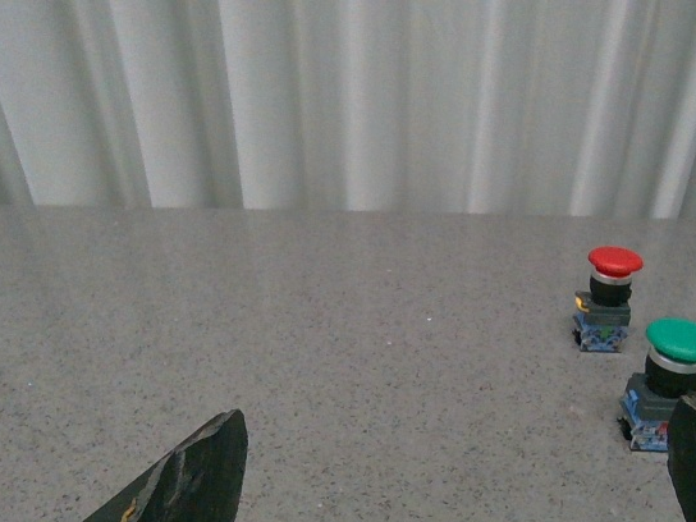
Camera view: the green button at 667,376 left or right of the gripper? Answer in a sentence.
For the green button at 667,376, it's right.

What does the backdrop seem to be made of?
It seems to be made of pale fabric hanging in folds.

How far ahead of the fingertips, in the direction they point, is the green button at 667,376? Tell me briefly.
0.150 m more.

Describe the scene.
Two mushroom-shaped push buttons, one red and one green, stand on the right side of a speckled grey surface. A pale, pleated curtain hangs behind it. Dark gripper fingers poke in at the bottom left and lower right edges.

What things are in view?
A red push button, a green push button, a speckled grey surface, a pale curtain and the dark gripper fingers are in view.

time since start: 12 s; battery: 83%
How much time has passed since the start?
12 seconds have passed since the start.

